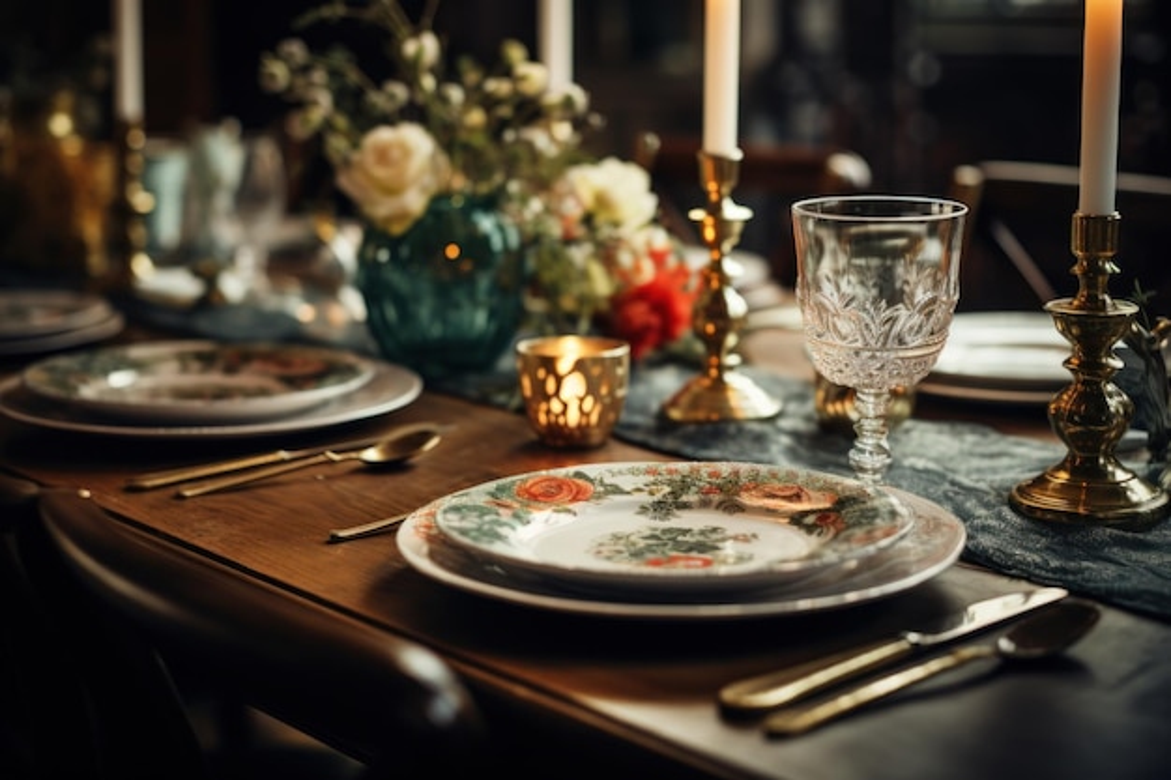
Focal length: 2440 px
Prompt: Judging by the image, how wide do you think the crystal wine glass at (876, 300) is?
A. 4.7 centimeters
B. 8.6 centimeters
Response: B

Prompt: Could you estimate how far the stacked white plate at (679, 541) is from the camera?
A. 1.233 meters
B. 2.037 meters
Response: A

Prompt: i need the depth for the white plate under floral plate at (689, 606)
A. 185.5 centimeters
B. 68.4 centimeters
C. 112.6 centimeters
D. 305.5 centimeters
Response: C

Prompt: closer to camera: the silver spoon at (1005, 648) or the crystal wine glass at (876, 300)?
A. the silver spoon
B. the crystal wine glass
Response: A

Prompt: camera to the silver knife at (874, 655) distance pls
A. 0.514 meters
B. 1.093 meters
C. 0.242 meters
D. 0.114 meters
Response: B

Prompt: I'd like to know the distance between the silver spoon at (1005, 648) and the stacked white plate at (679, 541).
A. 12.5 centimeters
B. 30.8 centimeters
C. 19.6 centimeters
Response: C

